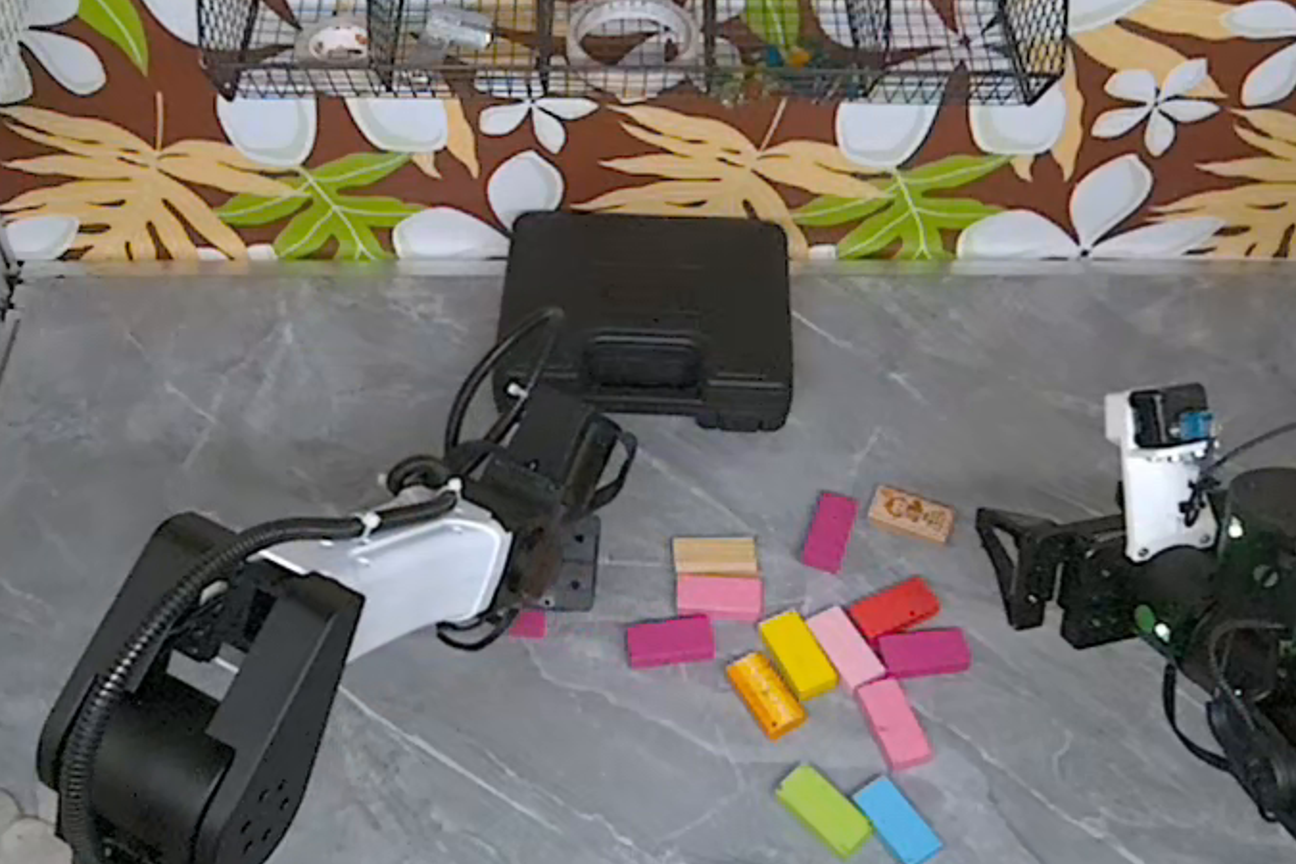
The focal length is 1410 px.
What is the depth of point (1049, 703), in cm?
97.9
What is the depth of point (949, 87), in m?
1.114
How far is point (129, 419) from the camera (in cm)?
113.2
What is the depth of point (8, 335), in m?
1.209
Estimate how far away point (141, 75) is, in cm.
111.1
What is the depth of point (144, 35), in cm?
108.2
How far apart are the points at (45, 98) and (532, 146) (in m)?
0.391
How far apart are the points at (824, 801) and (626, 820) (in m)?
0.129
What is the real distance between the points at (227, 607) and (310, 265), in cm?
69.9
